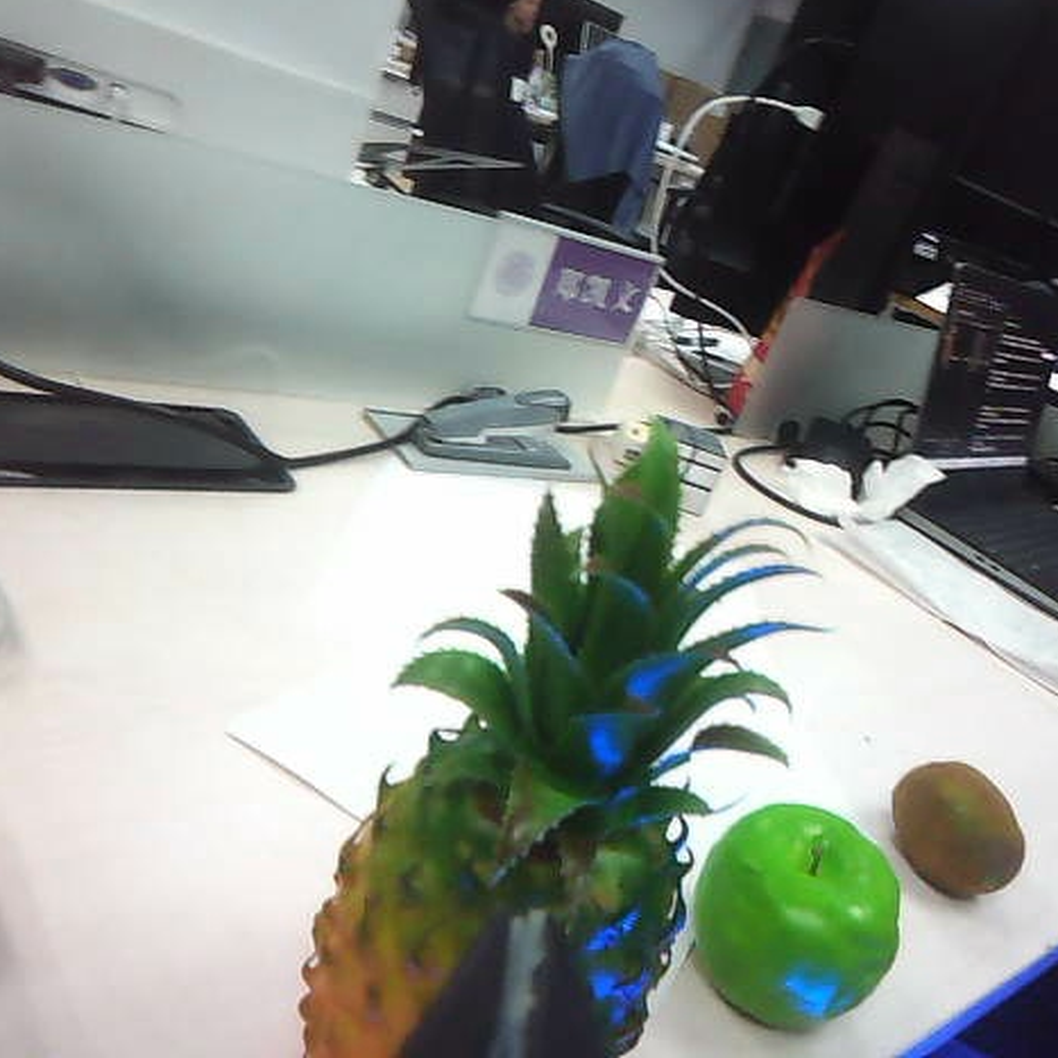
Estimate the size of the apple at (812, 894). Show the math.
Actual size ≈ 8.3 cm
Opposite edges: (719, 993), (868, 837)
Size in pixels = √((868 − 719)² + (993 − 837)²) = 216 px
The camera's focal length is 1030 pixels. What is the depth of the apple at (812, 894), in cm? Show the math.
Distance from the camera = focal length × actual size ÷ size in pixels = 1030 × 8.3 ÷ 216 = 39.6 cm
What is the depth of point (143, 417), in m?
0.643
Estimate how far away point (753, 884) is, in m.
0.385
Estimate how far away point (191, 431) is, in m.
0.650
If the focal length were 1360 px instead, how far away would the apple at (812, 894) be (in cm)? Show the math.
Distance from the camera = focal length × actual size ÷ size in pixels = 1360 × 8.3 ÷ 216 = 52.3 cm
